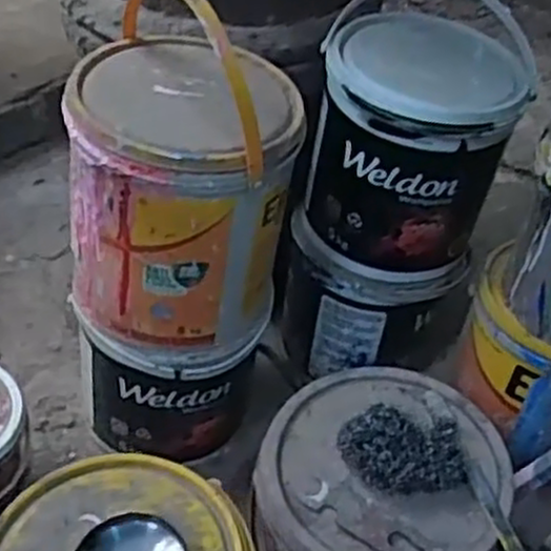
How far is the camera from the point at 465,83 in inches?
26.69

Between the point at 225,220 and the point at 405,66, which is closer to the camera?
the point at 225,220

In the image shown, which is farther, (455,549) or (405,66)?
(405,66)

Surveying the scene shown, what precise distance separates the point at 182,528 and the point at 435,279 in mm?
359

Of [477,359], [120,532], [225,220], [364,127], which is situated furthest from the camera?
[477,359]

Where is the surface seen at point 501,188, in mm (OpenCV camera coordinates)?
(322, -124, 1140)

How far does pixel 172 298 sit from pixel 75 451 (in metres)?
0.28

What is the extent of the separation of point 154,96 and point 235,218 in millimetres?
107

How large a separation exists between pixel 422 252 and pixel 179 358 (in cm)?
24.1

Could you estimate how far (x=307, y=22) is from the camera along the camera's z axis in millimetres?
730

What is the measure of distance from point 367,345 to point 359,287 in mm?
89

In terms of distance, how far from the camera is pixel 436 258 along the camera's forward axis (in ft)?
2.48

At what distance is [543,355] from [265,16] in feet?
1.28

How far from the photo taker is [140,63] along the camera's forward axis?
62.1 centimetres

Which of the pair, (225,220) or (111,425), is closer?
(225,220)

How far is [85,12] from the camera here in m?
0.74

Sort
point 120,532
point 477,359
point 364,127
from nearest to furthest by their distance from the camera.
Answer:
point 120,532
point 364,127
point 477,359

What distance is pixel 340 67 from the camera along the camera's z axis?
0.68 metres

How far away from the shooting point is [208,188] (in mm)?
566

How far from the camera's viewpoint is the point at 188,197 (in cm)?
57.2

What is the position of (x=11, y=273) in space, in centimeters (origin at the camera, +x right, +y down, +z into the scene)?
(-33.0, -0.2, 102.1)

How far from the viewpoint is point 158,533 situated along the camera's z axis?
1.717 feet

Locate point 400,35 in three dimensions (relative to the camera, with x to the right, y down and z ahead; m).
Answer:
(0.114, -0.219, 0.734)
